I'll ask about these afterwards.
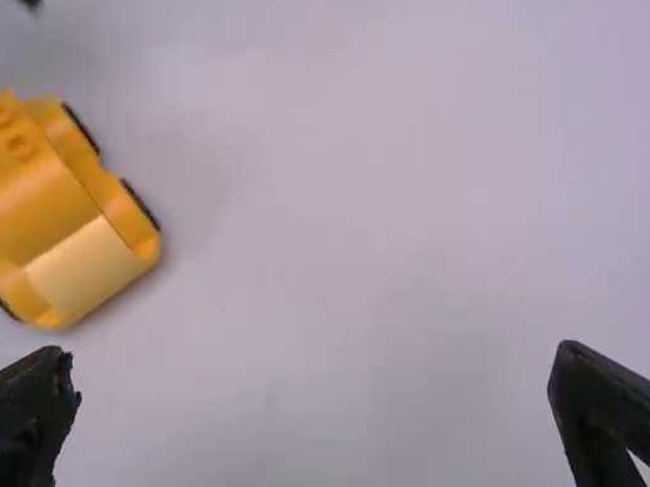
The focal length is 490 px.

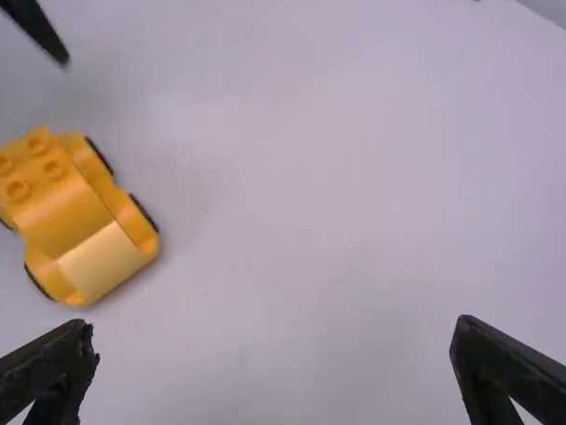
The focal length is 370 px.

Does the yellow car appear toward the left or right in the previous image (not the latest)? left
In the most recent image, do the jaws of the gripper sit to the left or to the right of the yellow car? right
